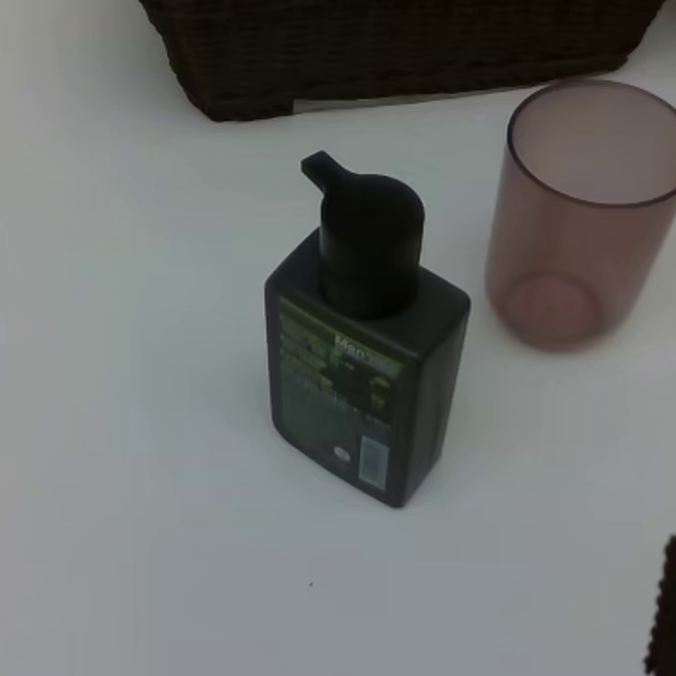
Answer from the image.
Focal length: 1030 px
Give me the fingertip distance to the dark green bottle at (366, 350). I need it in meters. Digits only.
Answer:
0.206
